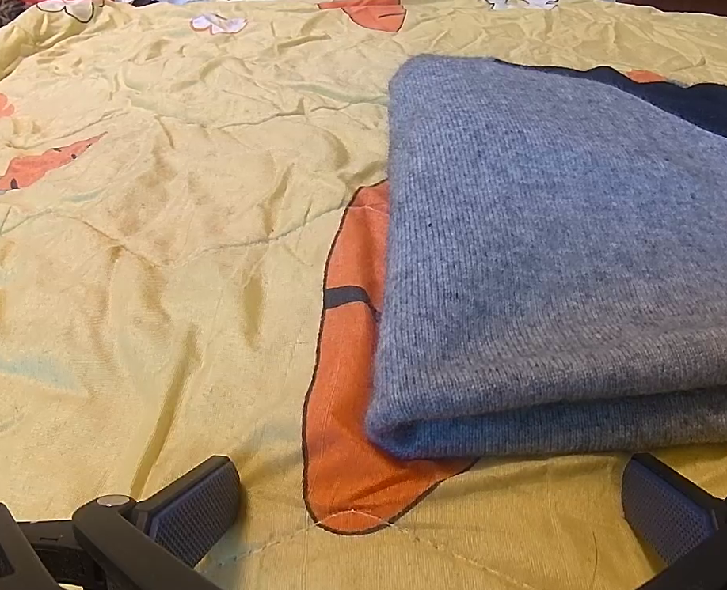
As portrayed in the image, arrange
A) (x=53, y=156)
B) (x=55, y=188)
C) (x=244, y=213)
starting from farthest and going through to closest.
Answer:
(x=53, y=156) → (x=55, y=188) → (x=244, y=213)

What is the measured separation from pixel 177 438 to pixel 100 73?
42.8 cm

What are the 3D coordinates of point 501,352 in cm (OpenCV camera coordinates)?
(3.6, 1.5, 15.2)

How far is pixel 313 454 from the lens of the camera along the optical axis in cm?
15.3

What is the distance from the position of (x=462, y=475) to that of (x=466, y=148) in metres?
0.12

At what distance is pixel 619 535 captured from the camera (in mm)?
125

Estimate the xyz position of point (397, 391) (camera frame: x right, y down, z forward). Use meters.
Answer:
(0.008, 0.023, 0.144)

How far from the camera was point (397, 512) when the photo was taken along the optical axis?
0.453ft

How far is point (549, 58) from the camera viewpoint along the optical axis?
1.481 ft

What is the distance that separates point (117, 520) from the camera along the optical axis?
0.288 feet

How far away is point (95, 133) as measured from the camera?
0.35m

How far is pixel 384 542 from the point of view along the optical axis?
0.13m

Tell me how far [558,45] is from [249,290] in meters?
0.41

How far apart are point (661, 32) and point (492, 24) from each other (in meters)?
0.19

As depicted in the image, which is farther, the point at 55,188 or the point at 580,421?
the point at 55,188

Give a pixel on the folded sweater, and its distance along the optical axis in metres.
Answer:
(607, 271), 0.175 metres

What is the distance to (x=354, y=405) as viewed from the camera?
16.0cm

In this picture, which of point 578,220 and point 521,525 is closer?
point 521,525
